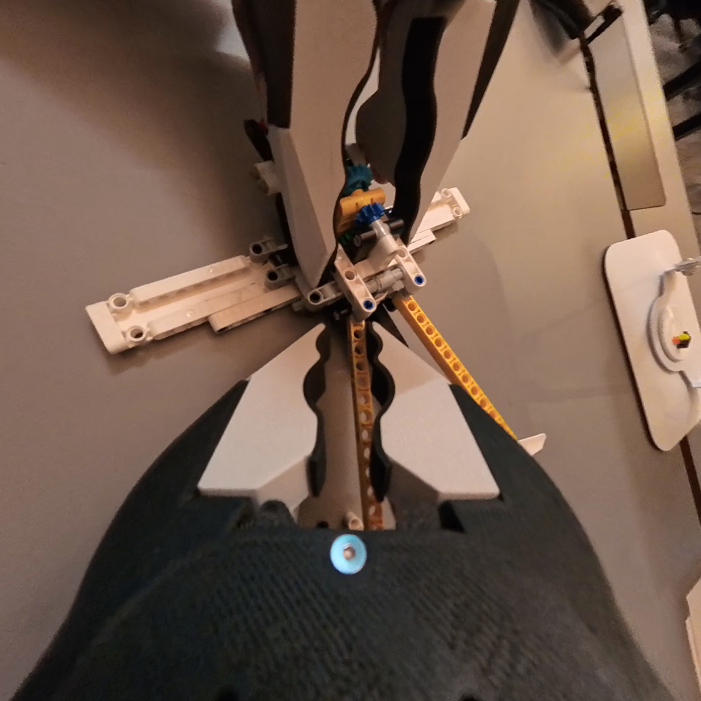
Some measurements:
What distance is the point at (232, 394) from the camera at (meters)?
0.089 meters

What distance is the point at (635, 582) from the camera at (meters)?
0.274 meters

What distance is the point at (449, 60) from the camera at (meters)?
0.104 meters

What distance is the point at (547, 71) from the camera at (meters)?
0.289 meters

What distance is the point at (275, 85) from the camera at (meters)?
0.083 meters

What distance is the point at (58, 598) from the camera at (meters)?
0.120 meters

